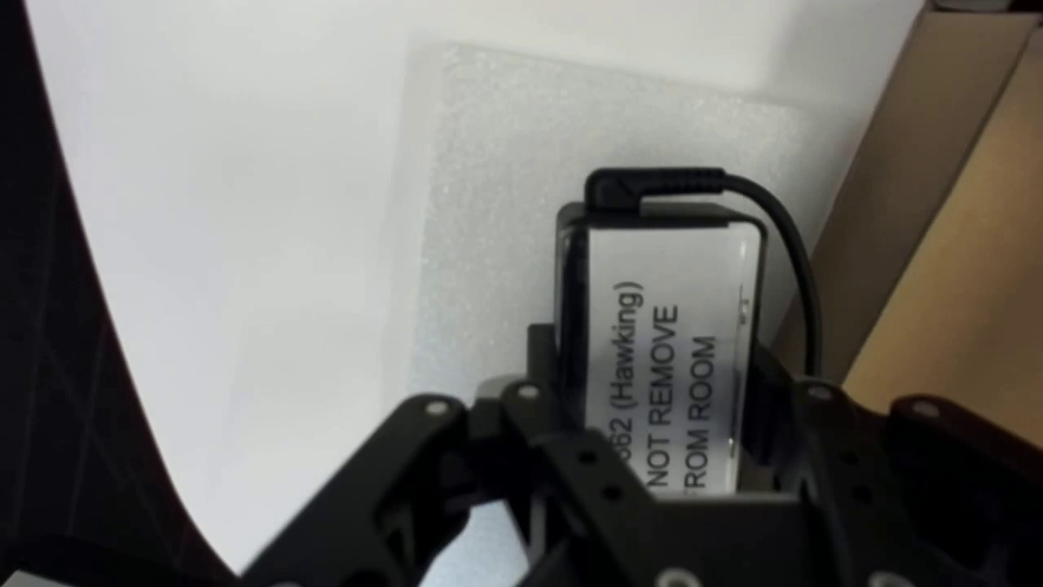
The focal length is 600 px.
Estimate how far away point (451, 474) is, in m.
0.113
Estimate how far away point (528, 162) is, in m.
0.180
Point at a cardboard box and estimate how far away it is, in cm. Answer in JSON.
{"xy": [895, 196], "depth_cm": 16.7}
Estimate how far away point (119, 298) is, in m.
0.194
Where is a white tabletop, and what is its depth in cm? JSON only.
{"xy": [244, 244], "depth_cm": 19.0}
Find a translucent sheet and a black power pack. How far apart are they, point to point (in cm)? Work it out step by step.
Translucent sheet: at (489, 204), depth ≈ 18.6 cm
Black power pack: at (653, 319), depth ≈ 14.6 cm
Difference in the image plane ≈ 5.4 cm
Depth difference = 18.6 - 14.6 = 4.0 cm
Distance = √(difference in the image plane² + depth difference²) = √(5.4² + 4.0²) = 6.7 cm
